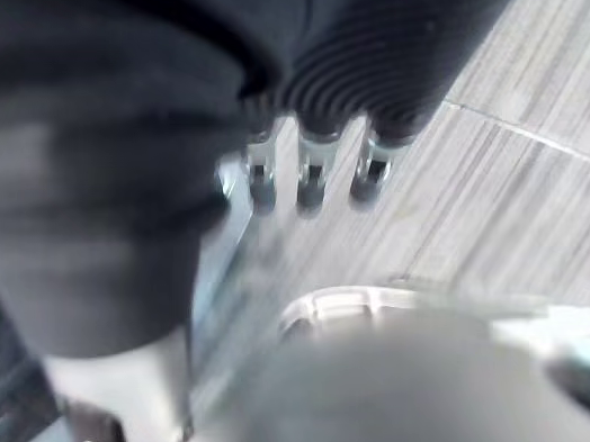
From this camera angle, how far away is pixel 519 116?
56.1cm

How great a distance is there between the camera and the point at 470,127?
1.906 ft

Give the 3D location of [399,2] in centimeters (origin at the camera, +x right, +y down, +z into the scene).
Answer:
(1.9, -3.9, 6.2)

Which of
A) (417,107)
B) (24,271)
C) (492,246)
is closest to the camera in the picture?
(24,271)

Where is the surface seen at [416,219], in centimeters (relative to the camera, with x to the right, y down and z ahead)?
(21.2, -0.2, 58.4)

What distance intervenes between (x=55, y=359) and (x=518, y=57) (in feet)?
2.38

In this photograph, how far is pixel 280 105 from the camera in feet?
0.26

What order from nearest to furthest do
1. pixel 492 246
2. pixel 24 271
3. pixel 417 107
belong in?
pixel 24 271, pixel 417 107, pixel 492 246

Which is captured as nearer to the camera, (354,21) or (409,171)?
(354,21)

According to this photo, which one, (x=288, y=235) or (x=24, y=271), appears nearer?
(x=24, y=271)

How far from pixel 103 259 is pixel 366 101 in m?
0.07

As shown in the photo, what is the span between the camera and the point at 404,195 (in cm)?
59.5

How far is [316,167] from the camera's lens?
176mm

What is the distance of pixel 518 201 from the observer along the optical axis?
551mm

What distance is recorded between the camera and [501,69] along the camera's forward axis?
1.895ft

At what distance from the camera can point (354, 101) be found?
0.283 ft

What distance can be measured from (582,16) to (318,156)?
67.4cm

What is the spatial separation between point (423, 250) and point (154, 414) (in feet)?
1.86

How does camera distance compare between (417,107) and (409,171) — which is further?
(409,171)

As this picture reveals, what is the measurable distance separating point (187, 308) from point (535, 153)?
650mm

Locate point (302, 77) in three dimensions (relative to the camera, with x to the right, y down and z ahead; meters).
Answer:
(0.002, -0.032, 0.076)

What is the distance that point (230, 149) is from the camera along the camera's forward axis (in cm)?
6.3
